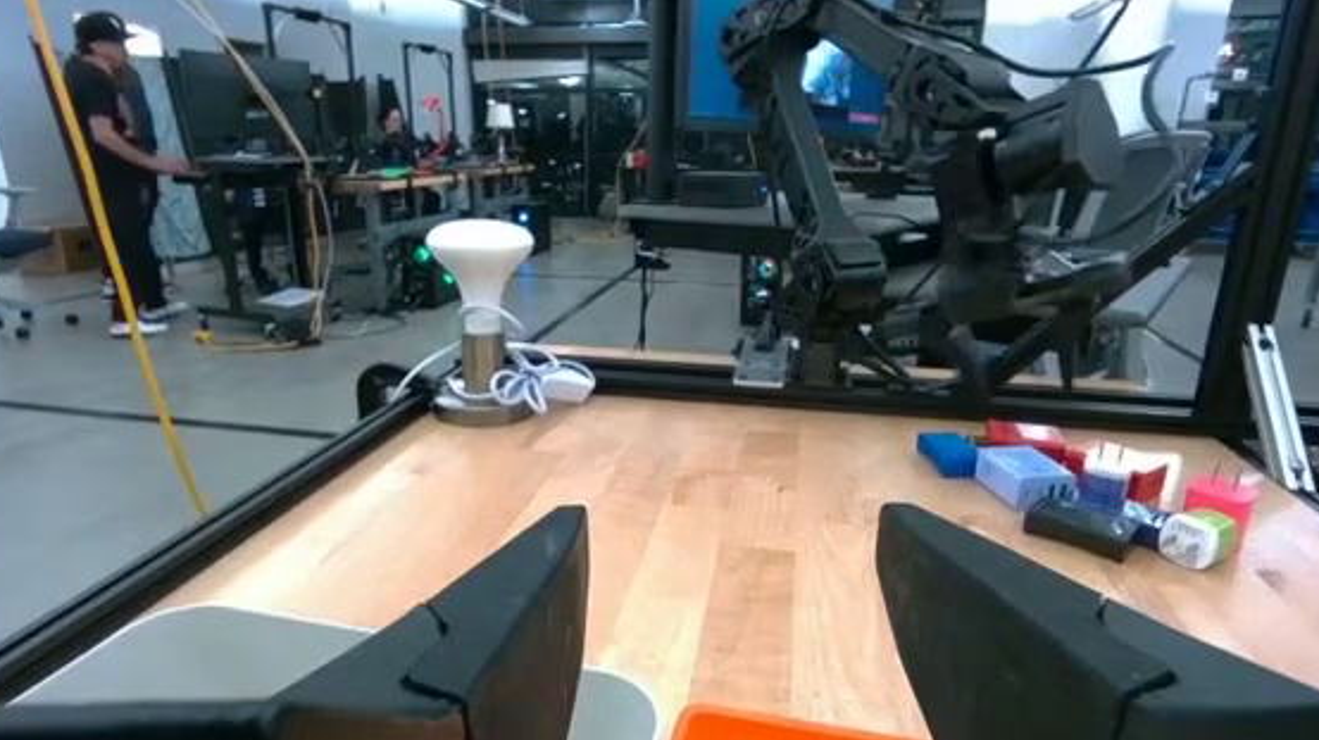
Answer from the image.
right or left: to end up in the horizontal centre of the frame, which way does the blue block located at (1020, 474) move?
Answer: left
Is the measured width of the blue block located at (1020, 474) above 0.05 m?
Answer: yes
